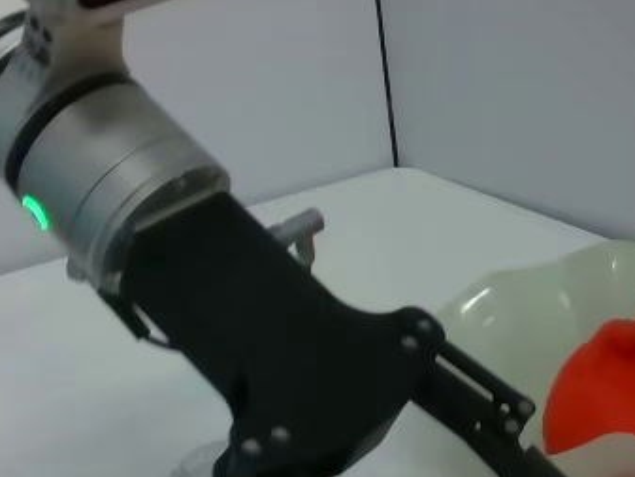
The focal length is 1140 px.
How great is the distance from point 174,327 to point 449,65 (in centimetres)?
59.8

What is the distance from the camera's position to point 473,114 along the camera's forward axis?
0.89 metres

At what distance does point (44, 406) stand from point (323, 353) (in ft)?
1.20

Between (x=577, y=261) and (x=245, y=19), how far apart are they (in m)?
0.40

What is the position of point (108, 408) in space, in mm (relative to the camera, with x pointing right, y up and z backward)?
(-118, -96, -643)

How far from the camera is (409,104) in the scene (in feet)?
3.17

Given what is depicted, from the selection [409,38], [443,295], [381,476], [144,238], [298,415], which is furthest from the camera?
[409,38]

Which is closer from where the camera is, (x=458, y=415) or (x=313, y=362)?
(x=313, y=362)

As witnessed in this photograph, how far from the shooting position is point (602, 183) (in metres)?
0.79

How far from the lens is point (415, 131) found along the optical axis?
0.97m

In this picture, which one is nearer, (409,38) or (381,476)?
(381,476)

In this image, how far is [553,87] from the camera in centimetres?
80.1

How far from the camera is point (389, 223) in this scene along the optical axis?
872 millimetres

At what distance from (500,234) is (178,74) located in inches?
11.11

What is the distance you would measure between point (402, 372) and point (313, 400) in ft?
0.10

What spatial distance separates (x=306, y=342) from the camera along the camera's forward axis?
333 millimetres

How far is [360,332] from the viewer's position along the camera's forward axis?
33.7 cm

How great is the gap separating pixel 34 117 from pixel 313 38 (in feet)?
1.96

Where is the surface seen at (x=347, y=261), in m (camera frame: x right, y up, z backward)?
(0.021, -0.016, -0.812)

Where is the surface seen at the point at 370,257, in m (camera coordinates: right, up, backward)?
(0.038, -0.013, -0.810)

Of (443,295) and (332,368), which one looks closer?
(332,368)

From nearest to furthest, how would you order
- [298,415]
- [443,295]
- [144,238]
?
[298,415], [144,238], [443,295]

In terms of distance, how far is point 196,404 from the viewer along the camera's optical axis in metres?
0.63
